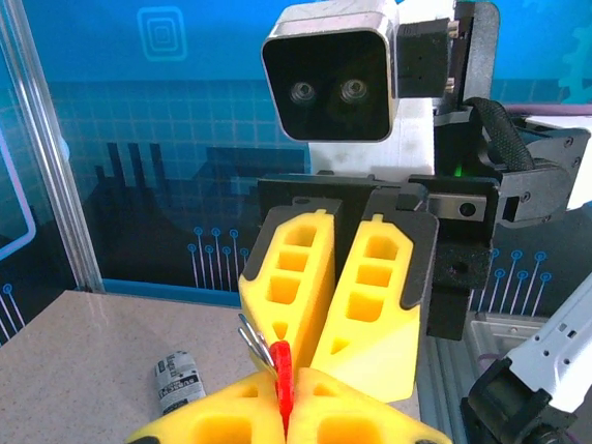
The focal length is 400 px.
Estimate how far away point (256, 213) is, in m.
0.744
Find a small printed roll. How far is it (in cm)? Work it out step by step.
Pixel: (178, 378)
Opposite edges: (158, 388), (198, 372)
Apparent span = √((198 − 158)² + (388 − 372)²) = 43 px
Actual span ≈ 6.0 cm
Distance from the camera = focal length × actual span / apparent span = 400 × 6.0 / 43 = 55.8 cm
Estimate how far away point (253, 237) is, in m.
0.769
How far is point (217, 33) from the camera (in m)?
0.609
